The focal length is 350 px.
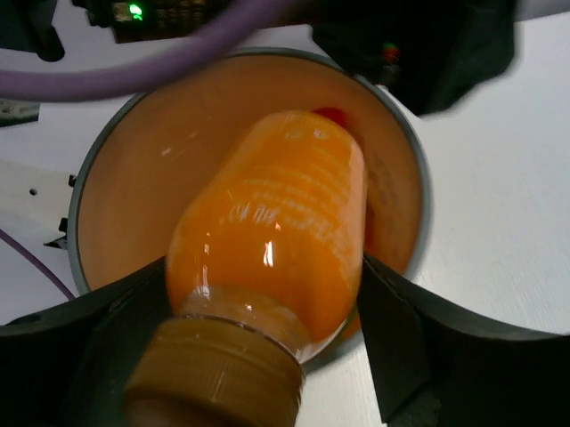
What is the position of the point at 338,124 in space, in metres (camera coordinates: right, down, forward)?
(0.044, -0.078, 0.286)

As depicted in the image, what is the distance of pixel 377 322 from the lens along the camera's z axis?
0.114 metres

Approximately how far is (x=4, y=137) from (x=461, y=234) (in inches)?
28.88

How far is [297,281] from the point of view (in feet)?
0.338

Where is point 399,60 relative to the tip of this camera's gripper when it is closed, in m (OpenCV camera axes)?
(0.060, -0.091, 0.013)

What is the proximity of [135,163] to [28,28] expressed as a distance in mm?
176

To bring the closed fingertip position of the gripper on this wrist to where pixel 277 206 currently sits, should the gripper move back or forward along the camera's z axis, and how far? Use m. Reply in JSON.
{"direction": "back", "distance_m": 0.040}

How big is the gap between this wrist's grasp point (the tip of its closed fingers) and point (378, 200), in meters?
0.185

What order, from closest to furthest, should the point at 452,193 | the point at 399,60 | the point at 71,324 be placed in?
the point at 71,324, the point at 399,60, the point at 452,193

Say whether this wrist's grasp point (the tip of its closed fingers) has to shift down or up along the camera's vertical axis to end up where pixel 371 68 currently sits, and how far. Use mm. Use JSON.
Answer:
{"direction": "up", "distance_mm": 88}

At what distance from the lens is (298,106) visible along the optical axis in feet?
0.969

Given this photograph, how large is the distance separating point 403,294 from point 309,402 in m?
0.367

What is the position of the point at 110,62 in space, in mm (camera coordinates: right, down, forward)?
(-287, -258, 569)

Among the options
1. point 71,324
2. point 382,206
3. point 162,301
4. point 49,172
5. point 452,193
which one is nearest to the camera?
point 71,324

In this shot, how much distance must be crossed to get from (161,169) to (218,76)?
0.095 metres

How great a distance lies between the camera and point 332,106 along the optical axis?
282 mm

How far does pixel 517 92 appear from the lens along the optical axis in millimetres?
521

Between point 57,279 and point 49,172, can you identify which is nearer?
point 49,172

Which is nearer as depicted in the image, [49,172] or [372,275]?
[372,275]

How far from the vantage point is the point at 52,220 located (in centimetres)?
32.9

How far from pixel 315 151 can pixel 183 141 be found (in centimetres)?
20.7

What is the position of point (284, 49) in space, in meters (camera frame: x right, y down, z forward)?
(-0.001, -0.130, 0.265)

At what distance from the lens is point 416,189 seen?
229 mm

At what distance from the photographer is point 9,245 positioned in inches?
19.91

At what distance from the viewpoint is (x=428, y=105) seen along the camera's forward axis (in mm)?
157

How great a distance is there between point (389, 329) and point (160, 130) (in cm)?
25.7
